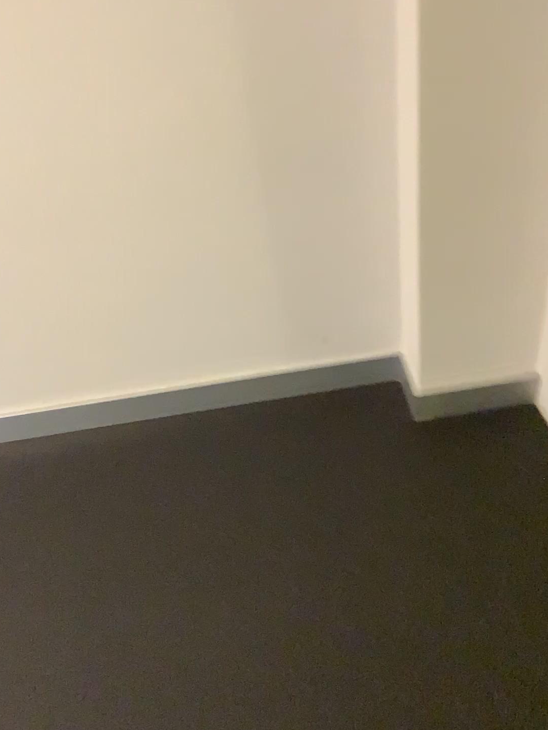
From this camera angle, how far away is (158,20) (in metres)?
1.22

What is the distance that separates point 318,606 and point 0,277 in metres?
0.85

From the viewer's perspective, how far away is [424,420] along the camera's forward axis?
1.72 metres

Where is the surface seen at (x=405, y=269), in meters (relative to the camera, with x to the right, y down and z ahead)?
(0.26, -0.19, 1.57)

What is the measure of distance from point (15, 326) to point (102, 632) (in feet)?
2.02

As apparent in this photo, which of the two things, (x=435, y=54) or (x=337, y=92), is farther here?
(x=337, y=92)

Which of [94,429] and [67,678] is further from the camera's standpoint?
[94,429]

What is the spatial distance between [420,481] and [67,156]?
911mm

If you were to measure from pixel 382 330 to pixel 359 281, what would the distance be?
15 cm

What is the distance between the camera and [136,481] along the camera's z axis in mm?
1711

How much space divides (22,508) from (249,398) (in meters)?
0.53

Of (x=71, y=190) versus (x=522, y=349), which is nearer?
(x=71, y=190)

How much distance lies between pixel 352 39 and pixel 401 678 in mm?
1045

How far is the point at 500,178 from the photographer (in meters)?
1.33

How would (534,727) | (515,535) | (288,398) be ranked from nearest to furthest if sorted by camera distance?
(534,727) < (515,535) < (288,398)

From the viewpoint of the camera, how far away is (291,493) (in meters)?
1.64

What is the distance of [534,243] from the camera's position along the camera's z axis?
1.43 m

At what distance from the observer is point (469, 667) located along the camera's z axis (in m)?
1.35

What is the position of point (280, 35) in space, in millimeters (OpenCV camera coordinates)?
(10, -520, 1246)

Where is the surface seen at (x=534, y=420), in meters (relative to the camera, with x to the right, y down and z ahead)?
(0.55, 0.12, 1.69)

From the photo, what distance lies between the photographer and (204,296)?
161 cm

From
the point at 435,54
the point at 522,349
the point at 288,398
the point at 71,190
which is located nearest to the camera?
the point at 435,54

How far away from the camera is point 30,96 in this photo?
4.22 feet
